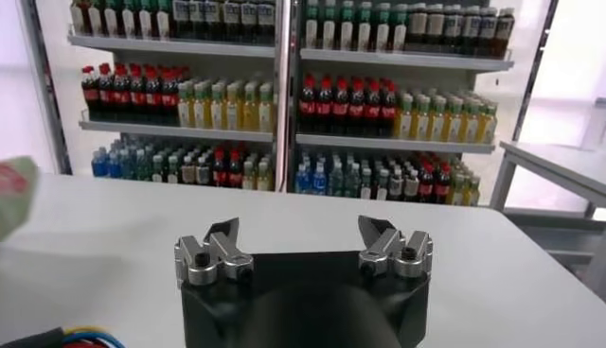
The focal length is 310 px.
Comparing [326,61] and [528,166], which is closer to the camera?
[528,166]

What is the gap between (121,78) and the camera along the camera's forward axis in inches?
54.61

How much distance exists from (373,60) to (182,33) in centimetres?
82.9

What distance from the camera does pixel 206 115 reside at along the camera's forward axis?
4.655 feet

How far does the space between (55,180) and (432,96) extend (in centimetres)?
135.3

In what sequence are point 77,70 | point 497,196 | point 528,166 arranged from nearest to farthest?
1. point 528,166
2. point 497,196
3. point 77,70

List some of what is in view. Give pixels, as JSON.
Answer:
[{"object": "shirt", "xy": [14, 193]}]

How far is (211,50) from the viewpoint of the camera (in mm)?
1320

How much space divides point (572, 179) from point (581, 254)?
78.9 centimetres

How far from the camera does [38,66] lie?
6.470 feet

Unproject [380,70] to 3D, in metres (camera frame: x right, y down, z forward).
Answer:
(0.378, -0.550, 1.610)

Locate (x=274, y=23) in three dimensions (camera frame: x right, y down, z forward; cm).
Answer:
(-13.7, -65.3, 132.3)

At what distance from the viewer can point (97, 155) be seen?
1513mm

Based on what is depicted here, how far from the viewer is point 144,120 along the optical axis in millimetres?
1440

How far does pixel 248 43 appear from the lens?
136.8cm

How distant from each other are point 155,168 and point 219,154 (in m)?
0.321

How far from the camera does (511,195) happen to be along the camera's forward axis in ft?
6.904

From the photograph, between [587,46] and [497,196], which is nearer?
[497,196]
